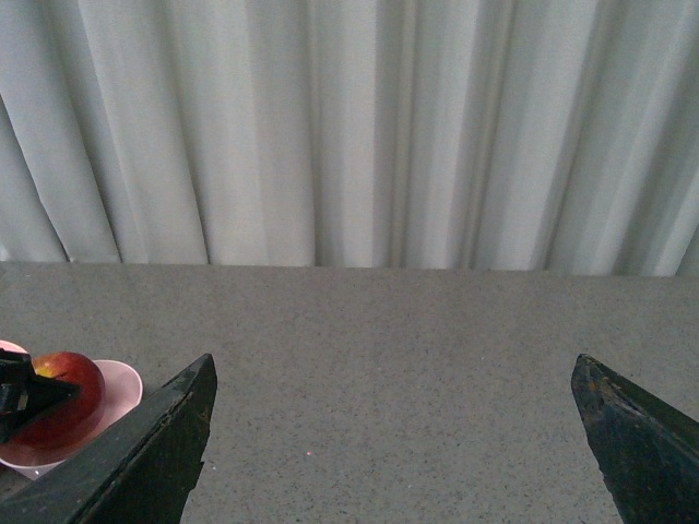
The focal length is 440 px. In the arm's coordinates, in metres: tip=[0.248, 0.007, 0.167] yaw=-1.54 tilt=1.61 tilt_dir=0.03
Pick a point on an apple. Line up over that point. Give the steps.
Apple: pixel (61, 428)
Going straight down, the gripper lands: below the image
Offset right in the image ~ -0.251 m
Offset up in the image ~ 0.175 m
Image right, in the arm's axes = (cos(yaw), sin(yaw)) = (cos(-1.54), sin(-1.54)) = (0.031, -1.000)
Image up, in the arm's axes = (-sin(yaw), cos(yaw)) = (1.000, 0.031)
Move = offset right * image right + offset up * image up = -0.251 * (0.031, -1.000) + 0.175 * (1.000, 0.031) = (0.167, 0.256) m
Target = tip + move = (0.248, 0.007) + (0.167, 0.256) = (0.415, 0.263) m
Distance to move = sqrt(0.167**2 + 0.256**2) = 0.306 m
Lined up already (within 0.02 m)? 0.306 >= 0.02, so no
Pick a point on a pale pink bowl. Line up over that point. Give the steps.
Pale pink bowl: pixel (27, 461)
Going straight down, the gripper lands: below the image
Offset right in the image ~ -0.281 m
Offset up in the image ~ 0.164 m
Image right, in the arm's axes = (cos(yaw), sin(yaw)) = (cos(-1.54), sin(-1.54)) = (0.031, -1.000)
Image up, in the arm's axes = (-sin(yaw), cos(yaw)) = (1.000, 0.031)
Move = offset right * image right + offset up * image up = -0.281 * (0.031, -1.000) + 0.164 * (1.000, 0.031) = (0.155, 0.286) m
Target = tip + move = (0.248, 0.007) + (0.155, 0.286) = (0.403, 0.293) m
Distance to move = sqrt(0.155**2 + 0.286**2) = 0.325 m
Lined up already (within 0.02 m)? 0.325 >= 0.02, so no
